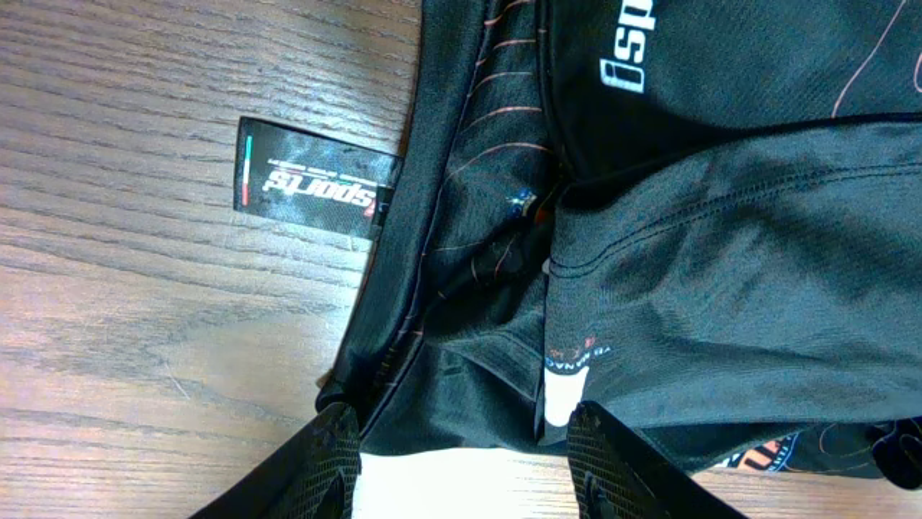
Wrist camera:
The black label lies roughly 8.8 cm from the fingertips.
